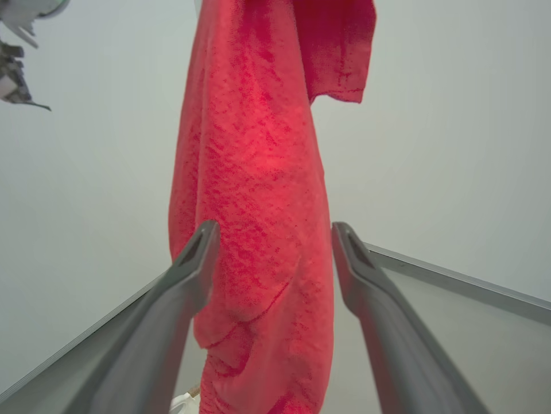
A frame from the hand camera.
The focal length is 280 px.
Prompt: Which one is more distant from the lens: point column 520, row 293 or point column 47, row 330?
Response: Point column 520, row 293

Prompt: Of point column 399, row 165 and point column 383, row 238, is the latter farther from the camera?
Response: Yes

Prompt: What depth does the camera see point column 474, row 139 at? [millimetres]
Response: Roughly 518mm

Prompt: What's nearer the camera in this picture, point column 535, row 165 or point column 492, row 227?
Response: Point column 535, row 165

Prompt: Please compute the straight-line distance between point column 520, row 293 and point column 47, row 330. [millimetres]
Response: Roughly 951mm

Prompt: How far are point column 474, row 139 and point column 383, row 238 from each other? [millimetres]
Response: Roughly 299mm

